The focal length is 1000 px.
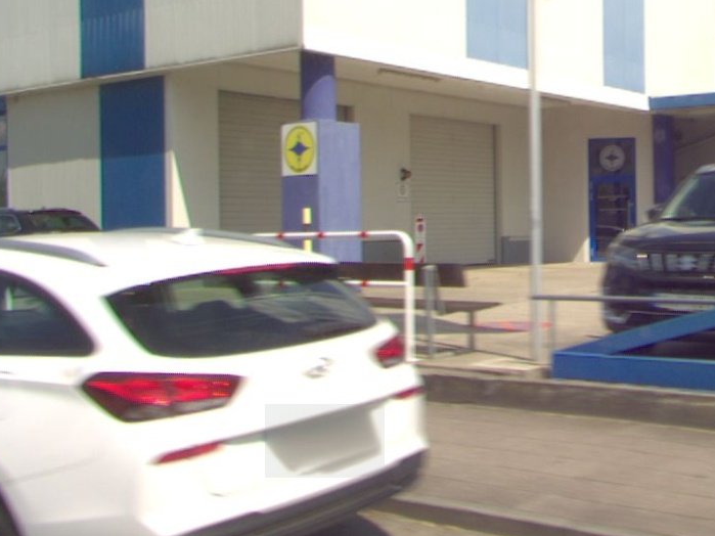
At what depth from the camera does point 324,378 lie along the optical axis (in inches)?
165

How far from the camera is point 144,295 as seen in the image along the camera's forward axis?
4.07 m

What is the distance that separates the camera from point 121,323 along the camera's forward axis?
12.9 ft

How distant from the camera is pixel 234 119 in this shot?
20.3 m

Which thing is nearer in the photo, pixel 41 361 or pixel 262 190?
pixel 41 361

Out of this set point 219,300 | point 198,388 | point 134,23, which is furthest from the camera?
point 134,23

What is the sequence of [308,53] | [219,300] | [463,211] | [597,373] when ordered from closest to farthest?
[219,300]
[597,373]
[308,53]
[463,211]

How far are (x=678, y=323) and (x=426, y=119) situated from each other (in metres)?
18.0

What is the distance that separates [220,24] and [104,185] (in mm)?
4643

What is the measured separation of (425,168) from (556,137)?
458cm

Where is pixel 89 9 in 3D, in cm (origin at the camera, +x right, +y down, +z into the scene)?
(-487, -468, 2016)

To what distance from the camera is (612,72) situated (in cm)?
2261

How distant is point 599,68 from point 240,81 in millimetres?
7968

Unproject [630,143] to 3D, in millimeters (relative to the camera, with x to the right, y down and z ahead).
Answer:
(7187, -3152, 25758)

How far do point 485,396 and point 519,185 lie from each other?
19.6 m

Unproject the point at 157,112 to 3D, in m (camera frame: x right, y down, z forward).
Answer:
(-3.52, -2.74, 19.39)

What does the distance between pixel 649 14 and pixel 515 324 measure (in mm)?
15260

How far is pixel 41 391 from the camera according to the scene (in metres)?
4.00

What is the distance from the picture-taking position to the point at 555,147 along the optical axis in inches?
1047

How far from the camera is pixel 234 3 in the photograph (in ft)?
56.5

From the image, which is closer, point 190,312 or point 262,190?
point 190,312

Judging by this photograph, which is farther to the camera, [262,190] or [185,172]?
[262,190]

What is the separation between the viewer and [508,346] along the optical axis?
30.1 feet
